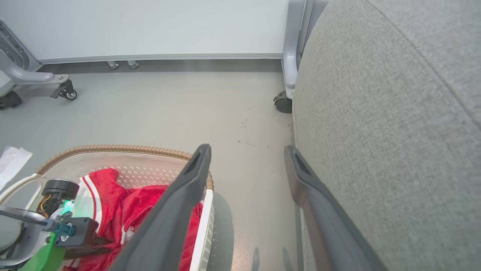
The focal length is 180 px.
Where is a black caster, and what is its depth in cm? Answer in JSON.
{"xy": [283, 102], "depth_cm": 51.2}
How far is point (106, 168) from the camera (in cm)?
33.3
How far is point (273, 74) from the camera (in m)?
0.643
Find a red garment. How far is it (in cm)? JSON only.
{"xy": [127, 204], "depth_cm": 32.1}
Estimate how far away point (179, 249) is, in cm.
6.7
